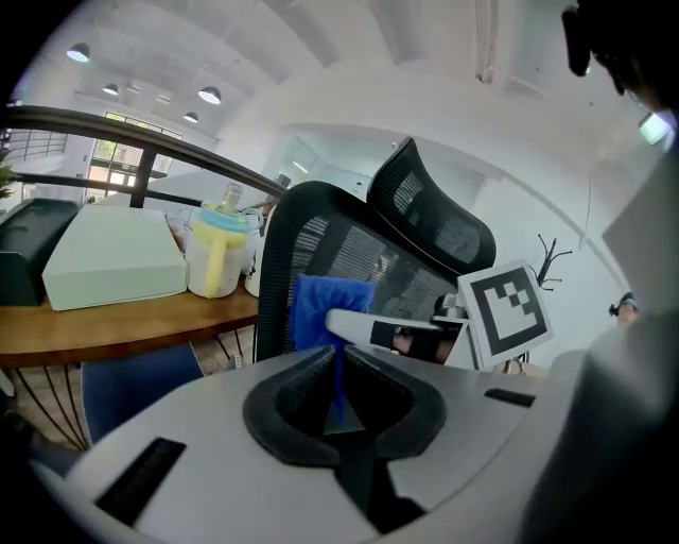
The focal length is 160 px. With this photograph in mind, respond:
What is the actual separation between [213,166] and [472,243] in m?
0.960

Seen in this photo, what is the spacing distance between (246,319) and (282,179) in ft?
8.408

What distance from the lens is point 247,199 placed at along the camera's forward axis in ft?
7.035

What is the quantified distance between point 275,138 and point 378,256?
3.659 meters

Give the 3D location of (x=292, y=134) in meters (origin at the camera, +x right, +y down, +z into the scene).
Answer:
(-0.941, -2.776, 2.677)

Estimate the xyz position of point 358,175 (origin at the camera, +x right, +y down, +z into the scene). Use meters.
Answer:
(0.491, -2.274, 3.590)

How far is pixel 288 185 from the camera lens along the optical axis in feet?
7.616

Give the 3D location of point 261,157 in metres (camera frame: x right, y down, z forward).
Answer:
(-1.564, -2.276, 2.723)

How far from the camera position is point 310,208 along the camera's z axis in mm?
195

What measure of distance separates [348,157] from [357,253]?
3978mm

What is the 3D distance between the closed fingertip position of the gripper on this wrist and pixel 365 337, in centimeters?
2.4

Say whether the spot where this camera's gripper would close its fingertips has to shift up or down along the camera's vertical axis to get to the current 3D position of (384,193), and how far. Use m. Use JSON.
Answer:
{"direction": "up", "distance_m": 0.151}

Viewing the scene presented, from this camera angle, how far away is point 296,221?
0.626 ft

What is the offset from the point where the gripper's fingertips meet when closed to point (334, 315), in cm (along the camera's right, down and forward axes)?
(-1.1, -0.9, 4.0)

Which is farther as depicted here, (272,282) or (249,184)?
(249,184)

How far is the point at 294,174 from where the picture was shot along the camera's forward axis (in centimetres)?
342.5

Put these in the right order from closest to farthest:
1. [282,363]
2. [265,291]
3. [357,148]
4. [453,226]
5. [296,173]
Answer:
1. [282,363]
2. [265,291]
3. [453,226]
4. [357,148]
5. [296,173]

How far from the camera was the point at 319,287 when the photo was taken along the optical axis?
0.159m

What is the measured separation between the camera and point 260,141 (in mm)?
2711

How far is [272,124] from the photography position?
236.1 cm

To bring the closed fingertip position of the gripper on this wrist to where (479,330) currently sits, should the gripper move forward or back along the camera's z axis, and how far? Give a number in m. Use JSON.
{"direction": "back", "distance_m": 0.029}

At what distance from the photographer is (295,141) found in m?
2.970

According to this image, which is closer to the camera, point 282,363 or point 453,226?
point 282,363

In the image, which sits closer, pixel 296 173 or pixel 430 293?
pixel 430 293

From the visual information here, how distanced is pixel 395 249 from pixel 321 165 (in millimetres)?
4524

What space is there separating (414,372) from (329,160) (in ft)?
15.138

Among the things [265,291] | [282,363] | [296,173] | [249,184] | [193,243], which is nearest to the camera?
[282,363]
